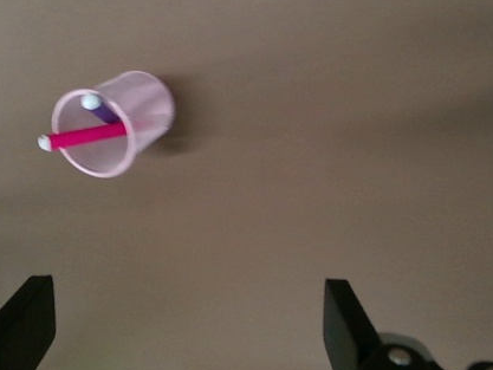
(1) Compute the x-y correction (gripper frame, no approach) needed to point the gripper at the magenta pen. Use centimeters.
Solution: left: 11.6, then up: 1.3
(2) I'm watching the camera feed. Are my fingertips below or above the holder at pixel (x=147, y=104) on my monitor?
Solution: below
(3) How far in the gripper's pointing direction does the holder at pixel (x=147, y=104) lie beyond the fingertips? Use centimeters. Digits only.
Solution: 31.0
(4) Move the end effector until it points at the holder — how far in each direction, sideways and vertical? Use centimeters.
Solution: left: 6.4, then up: 4.2
